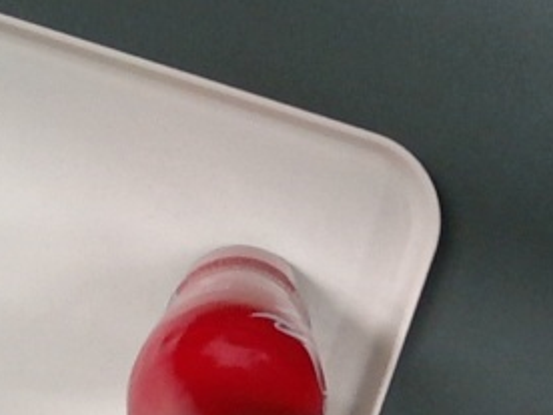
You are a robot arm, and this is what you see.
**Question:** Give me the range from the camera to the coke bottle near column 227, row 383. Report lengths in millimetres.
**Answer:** Around 173 millimetres.

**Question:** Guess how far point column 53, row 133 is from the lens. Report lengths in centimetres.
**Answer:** Its depth is about 32 centimetres.

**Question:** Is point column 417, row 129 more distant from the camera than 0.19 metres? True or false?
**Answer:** true

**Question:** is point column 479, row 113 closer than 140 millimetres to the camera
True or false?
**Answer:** false

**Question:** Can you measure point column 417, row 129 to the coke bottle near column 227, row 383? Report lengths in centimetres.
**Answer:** Best guess: 17 centimetres.

